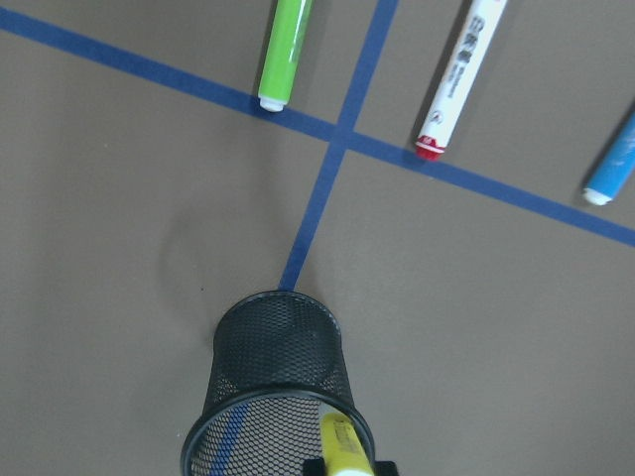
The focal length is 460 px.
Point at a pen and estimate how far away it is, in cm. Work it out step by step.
Pixel: (452, 78)
Edge pixels: (444, 70), (472, 82)
Apparent size = sqrt((472 - 444)**2 + (82 - 70)**2) = 30 px
Physical size ~ 1.6 cm
Distance = focal length * physical size / apparent size = 460 * 1.6 / 30 = 24.5 cm
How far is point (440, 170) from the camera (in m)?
0.266
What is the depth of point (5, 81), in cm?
22.9
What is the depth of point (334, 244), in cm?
27.7
